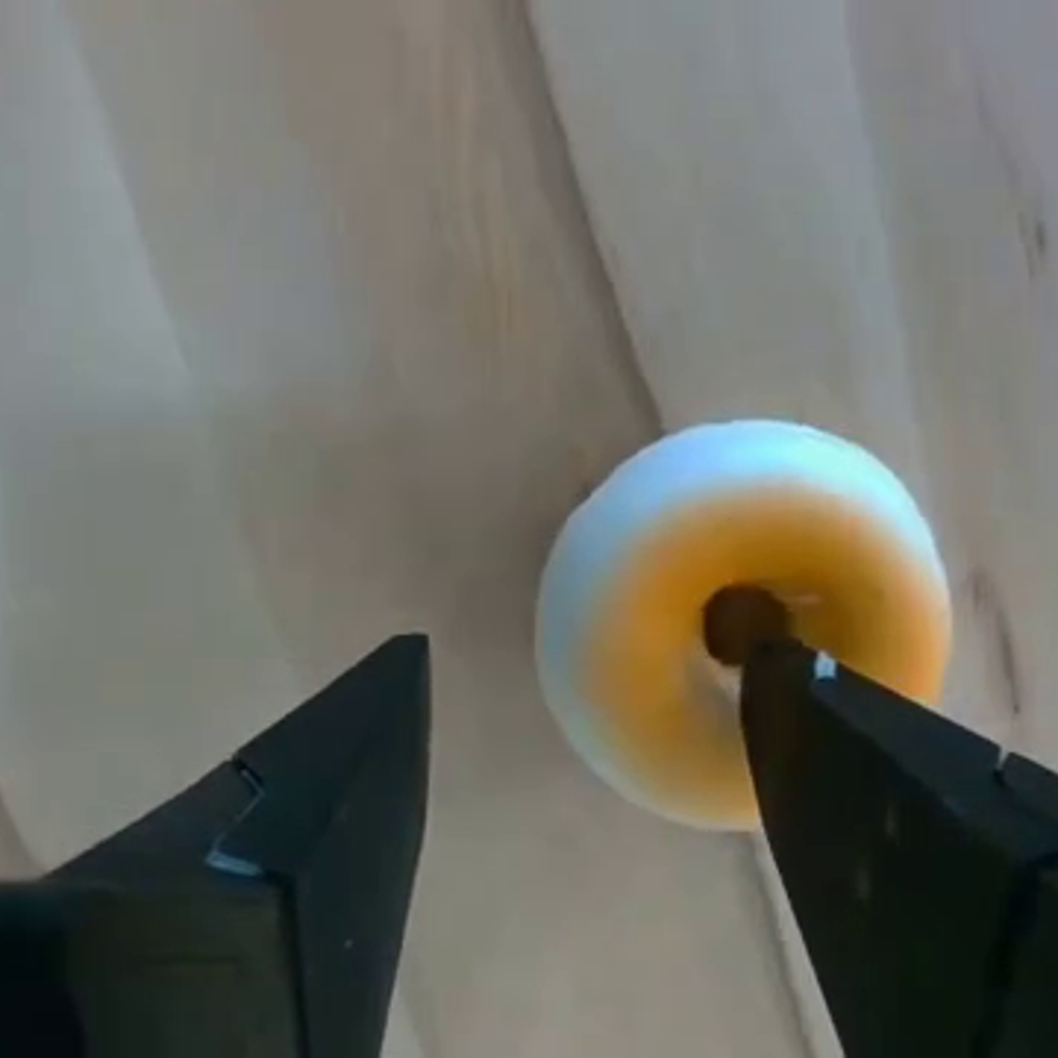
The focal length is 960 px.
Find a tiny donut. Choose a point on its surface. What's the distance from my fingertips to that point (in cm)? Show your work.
Where the fingertips would meet: pixel (608, 688), depth ~ 10.9 cm
Tiny donut: pixel (747, 624), depth ~ 11.2 cm
Forward = object depth - fingertip depth = 11.2 - 10.9 = 0.3 cm
Right of the fingertips ~ 1.7 cm
Down from the fingertips ~ -0.7 cm
Straight-line distance = sqrt(forward**2 + right**2 + down**2) = sqrt(0.3**2 + 1.7**2 + (-0.7)**2) = 1.9 cm
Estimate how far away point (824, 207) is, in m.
0.117
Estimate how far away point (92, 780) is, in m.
0.129
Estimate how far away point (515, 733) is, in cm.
13.0
